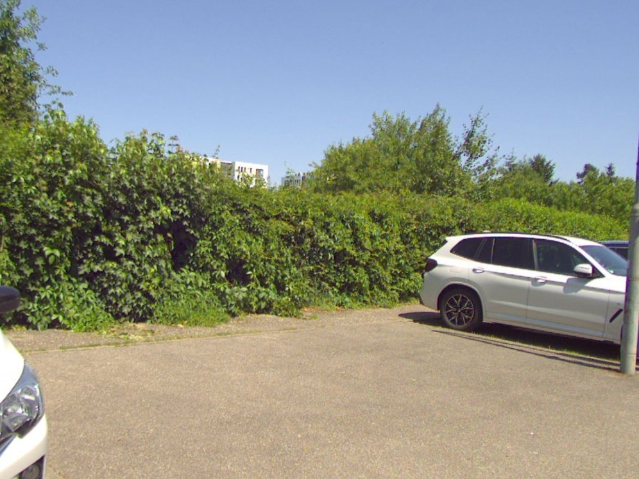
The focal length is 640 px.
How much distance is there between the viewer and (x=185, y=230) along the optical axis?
9.78 metres

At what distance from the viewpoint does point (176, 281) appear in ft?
30.7

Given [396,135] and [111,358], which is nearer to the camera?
[111,358]

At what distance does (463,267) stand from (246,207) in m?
3.79

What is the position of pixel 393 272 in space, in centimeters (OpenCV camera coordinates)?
(157, 70, 1447)

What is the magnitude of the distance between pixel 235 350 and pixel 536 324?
5.26 m

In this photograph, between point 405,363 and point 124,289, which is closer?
point 405,363

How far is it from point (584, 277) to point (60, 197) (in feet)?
24.7

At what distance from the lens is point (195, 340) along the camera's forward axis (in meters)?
7.70

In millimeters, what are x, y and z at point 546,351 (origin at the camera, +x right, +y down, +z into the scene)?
(3091, 1509, 9469)

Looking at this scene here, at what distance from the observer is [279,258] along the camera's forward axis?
11280 mm

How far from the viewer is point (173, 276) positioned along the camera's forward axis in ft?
31.7

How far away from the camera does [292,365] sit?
273 inches

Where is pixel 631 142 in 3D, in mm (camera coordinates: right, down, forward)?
(3753, -1132, 8659)

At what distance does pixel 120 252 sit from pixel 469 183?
523 inches

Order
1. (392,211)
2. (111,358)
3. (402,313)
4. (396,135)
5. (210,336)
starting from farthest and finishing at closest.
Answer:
(396,135) → (392,211) → (402,313) → (210,336) → (111,358)

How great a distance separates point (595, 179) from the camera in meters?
29.0

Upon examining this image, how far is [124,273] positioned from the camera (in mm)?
8395

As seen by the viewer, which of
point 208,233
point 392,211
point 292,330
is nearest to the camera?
point 292,330

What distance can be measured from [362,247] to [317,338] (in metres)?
4.42

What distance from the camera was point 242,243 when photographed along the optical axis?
405 inches

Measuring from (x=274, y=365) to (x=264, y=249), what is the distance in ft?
12.5
